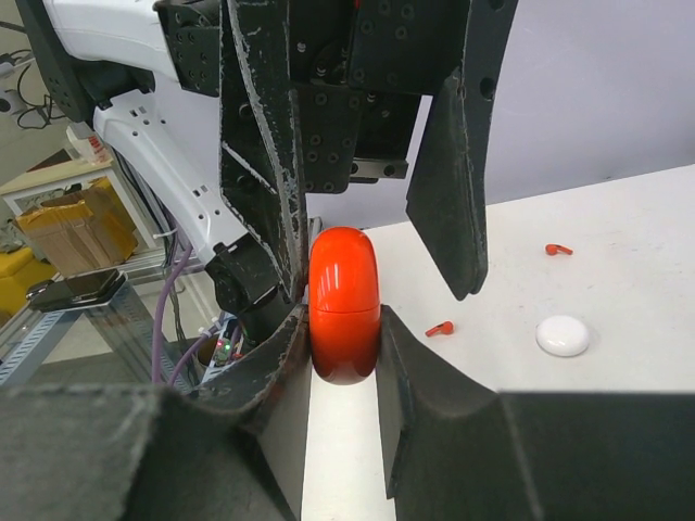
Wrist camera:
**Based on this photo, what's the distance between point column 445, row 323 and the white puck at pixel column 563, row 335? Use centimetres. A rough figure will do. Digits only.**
12

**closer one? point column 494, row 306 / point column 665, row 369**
point column 665, row 369

